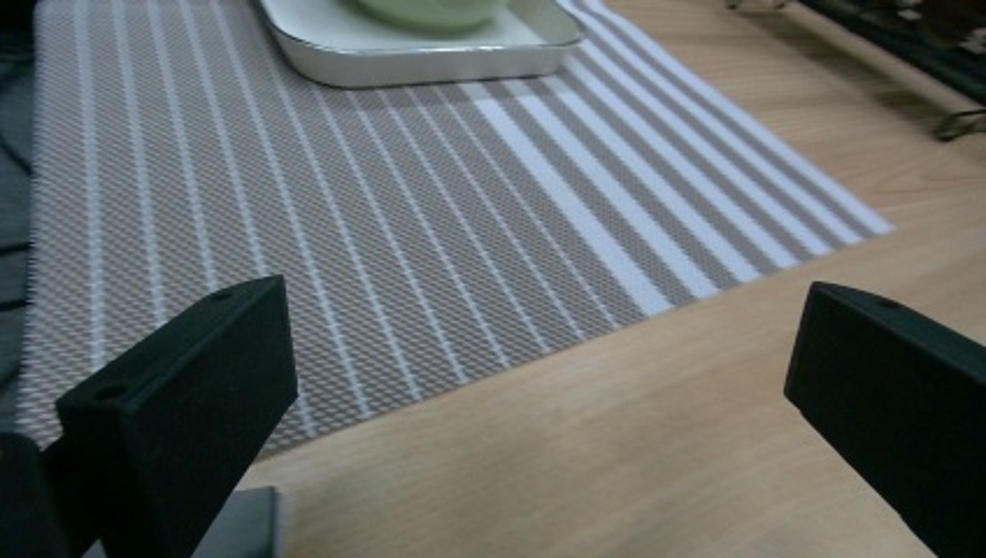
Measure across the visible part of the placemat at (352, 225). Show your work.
Actual span ≈ 31.6 cm
Edge pixels: (33, 225), (887, 225)
Span in the image = 887 - 33 = 854 px
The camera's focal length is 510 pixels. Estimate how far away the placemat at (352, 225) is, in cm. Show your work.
Distance from the camera = focal length × actual span / span in the image = 510 × 31.6 / 854 = 18.9 cm
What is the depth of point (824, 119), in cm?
29.1
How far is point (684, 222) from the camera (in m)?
0.20
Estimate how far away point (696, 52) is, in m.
0.32
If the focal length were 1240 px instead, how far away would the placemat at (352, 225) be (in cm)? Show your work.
Distance from the camera = focal length × actual span / span in the image = 1240 × 31.6 / 854 = 45.9 cm
